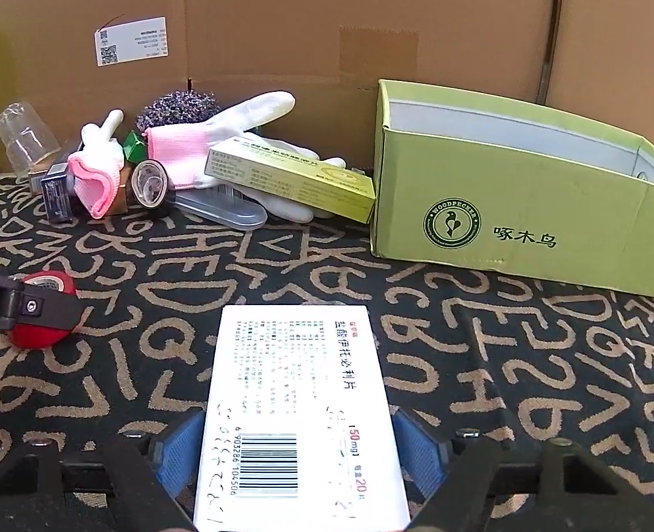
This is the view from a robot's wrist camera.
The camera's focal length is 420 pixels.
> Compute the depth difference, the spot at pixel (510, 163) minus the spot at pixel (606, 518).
about 173 mm
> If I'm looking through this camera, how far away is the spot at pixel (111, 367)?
about 179 mm
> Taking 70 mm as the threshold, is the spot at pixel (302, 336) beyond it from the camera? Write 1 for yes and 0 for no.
1
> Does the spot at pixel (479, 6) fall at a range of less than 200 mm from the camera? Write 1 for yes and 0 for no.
0
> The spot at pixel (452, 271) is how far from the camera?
about 272 mm
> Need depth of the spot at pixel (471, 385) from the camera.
about 189 mm
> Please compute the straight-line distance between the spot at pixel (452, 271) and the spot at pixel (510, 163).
about 82 mm
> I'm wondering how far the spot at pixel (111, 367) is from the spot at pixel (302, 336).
about 98 mm
